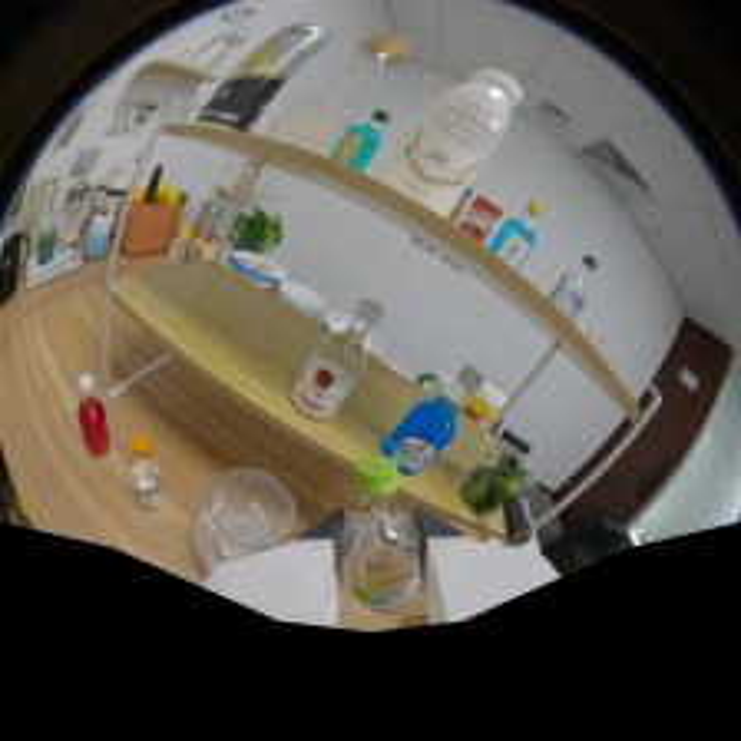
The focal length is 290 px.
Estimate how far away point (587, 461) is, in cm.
220.5
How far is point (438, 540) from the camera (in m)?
0.09
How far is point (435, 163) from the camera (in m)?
0.13
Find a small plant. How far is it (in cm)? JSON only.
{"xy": [262, 233], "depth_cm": 121.9}
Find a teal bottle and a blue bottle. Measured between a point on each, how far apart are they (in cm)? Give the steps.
Teal bottle: at (362, 143), depth ≈ 21.8 cm
Blue bottle: at (428, 428), depth ≈ 20.4 cm
Gap across the image ≈ 27.1 cm
Depth gap = 21.8 - 20.4 = 1.4 cm
Distance = √(gap across the image² + depth gap²) = √(27.1² + 1.4²) = 27.1 cm
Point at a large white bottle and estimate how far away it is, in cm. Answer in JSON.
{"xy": [438, 157], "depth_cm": 12.8}
